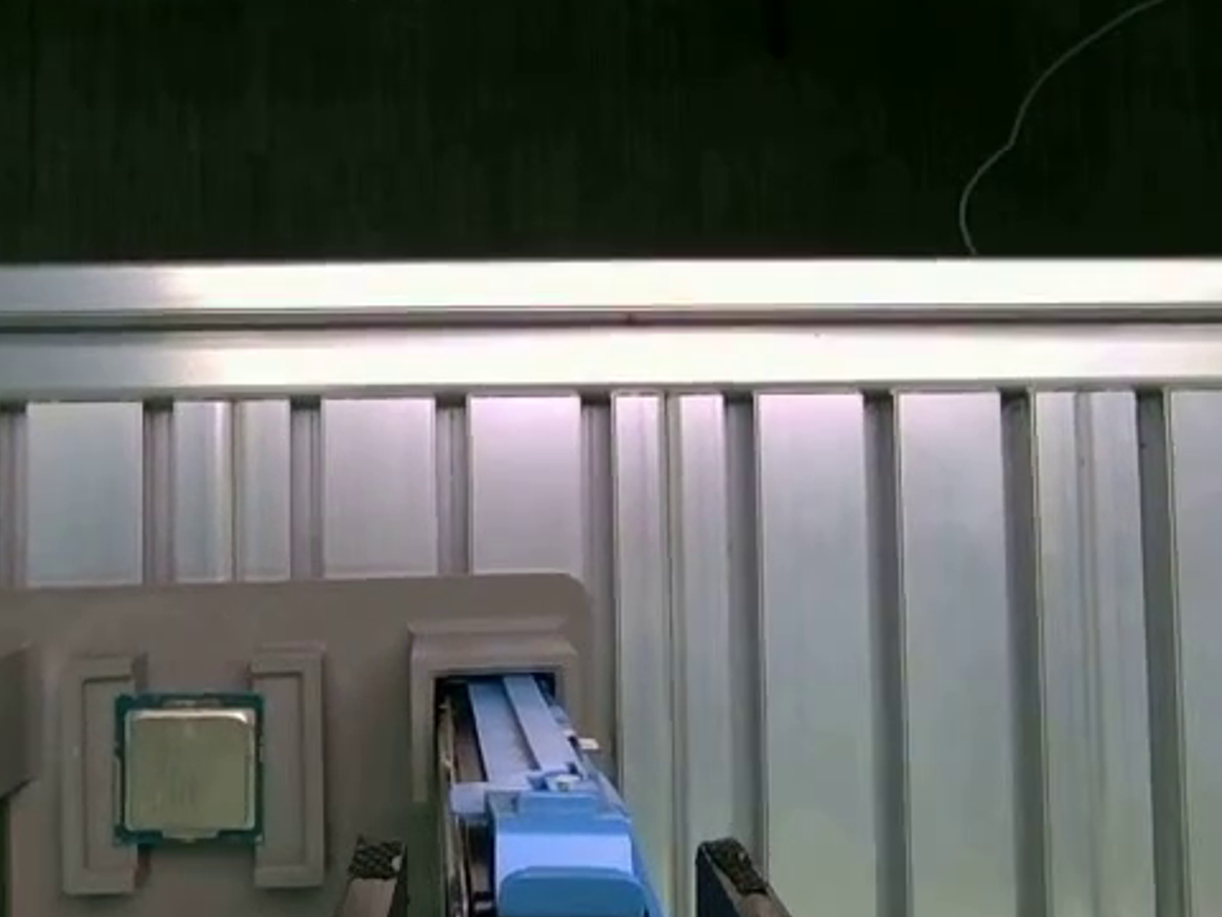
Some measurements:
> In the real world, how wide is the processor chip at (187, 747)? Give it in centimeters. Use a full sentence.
The true width of the processor chip at (187, 747) is 3.4 centimeters.
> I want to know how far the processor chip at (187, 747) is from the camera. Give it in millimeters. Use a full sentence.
The processor chip at (187, 747) is at a depth of 245 millimeters.
